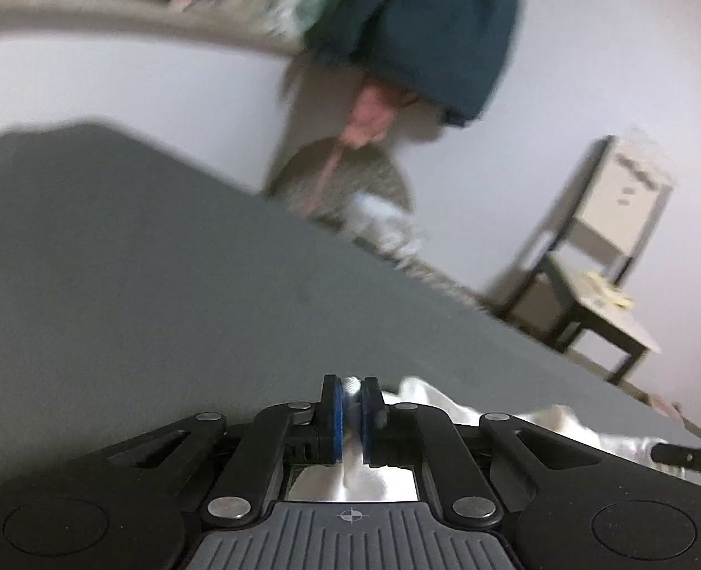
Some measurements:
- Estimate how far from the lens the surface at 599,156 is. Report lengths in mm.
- 1359 mm
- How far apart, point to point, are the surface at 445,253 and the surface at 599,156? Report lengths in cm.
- 75.2 cm
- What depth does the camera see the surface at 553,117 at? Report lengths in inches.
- 52.8 in
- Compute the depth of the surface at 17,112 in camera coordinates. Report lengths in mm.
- 330 mm
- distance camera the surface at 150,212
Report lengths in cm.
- 31.9 cm
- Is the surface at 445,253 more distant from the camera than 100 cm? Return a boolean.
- true
